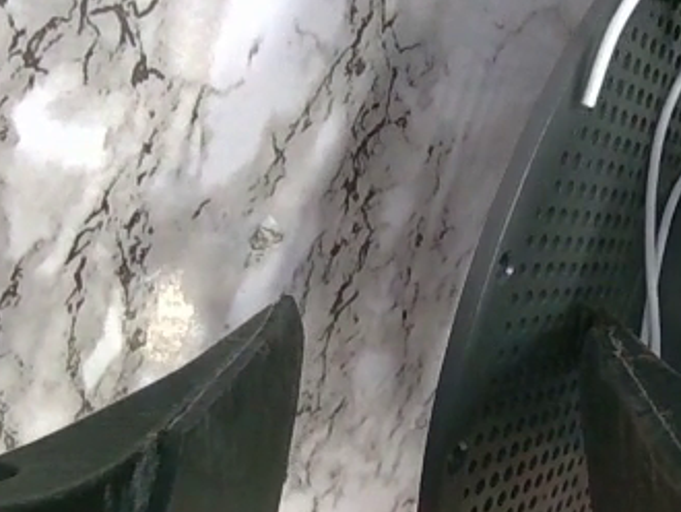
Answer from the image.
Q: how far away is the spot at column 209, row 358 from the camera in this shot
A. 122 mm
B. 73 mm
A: A
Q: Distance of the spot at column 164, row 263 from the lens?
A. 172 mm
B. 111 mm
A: A
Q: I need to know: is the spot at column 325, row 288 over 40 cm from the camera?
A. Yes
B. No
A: B
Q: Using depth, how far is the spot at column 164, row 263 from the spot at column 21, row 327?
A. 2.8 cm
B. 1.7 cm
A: A
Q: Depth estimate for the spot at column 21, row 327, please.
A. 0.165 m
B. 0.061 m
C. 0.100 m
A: A
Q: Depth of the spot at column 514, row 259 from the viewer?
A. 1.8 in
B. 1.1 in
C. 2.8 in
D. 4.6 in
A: D
